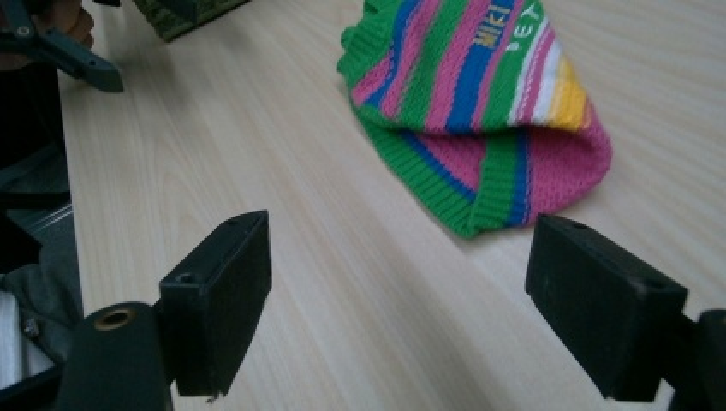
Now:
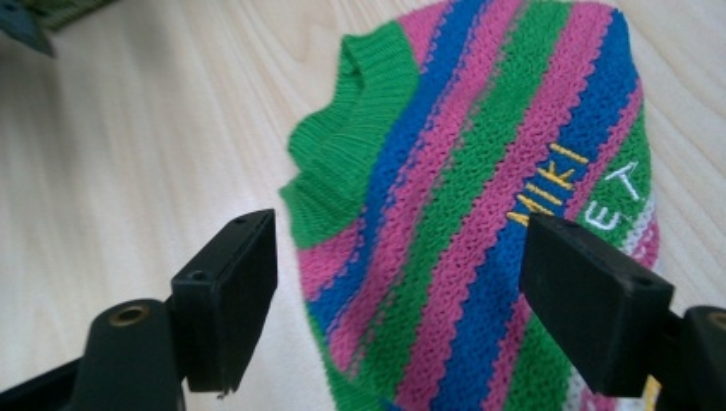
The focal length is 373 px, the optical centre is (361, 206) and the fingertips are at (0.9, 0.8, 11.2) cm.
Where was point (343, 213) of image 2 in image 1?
[381, 48]
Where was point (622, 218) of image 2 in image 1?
[532, 28]
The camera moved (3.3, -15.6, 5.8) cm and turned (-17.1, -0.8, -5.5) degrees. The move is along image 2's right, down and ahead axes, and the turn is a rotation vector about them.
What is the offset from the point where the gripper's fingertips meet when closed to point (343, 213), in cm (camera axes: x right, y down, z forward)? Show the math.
Same point in image 1: (381, 48)
Lens distortion: small
With the camera's turn undone = (381, 48) rotated by (17.1, 0.8, 5.5) degrees = (415, -104)
Disparity in y = -104 - 213 = -317 px
Pixels from centre = -104 - 206 = -310 px
Depth = (focal length × move down - pixels from centre × move ahead) / disparity = (373 × (-15.6) - (-310) × 5.8) / (-317) = (-5818.8 - (-1798)) / (-317) = -4020.8 / (-317) = 12.7 cm
Right of the camera = (x - centre x) × depth / focal length = (343 - 361) × 12.7 / 373 = -0.6 cm
Down from the camera = (y - centre y) × depth / focal length = (213 - 206) × 12.7 / 373 = 0.2 cm
From the fingertips = (right, down, depth) - fingertips = (-0.6, 0.2, 12.7) - (0.9, 0.8, 11.2) = (-1.5, -0.6, 1.5) cm
Would the fingertips close on that exact spot? no
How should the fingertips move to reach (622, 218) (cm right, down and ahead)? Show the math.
Same point in image 1: (532, 28)
Lens distortion: small
With the camera's turn undone = (532, 28) rotated by (17.1, 0.8, 5.5) degrees = (603, -115)
Disparity in y = -115 - 218 = -333 px
Pixels from centre = -115 - 206 = -321 px
Depth = (focal length × move down - pixels from centre × move ahead) / disparity = (373 × (-15.6) - (-321) × 5.8) / (-333) = (-5818.8 - (-1861.8)) / (-333) = -3957 / (-333) = 11.9 cm
Right of the camera = (x - centre x) × depth / focal length = (622 - 361) × 11.9 / 373 = 8.3 cm
Down from the camera = (y - centre y) × depth / focal length = (218 - 206) × 11.9 / 373 = 0.4 cm
From the fingertips = (right, down, depth) - fingertips = (8.3, 0.4, 11.9) - (0.9, 0.8, 11.2) = (7.4, -0.4, 0.7) cm
Would the fingertips close on that exact spot? no
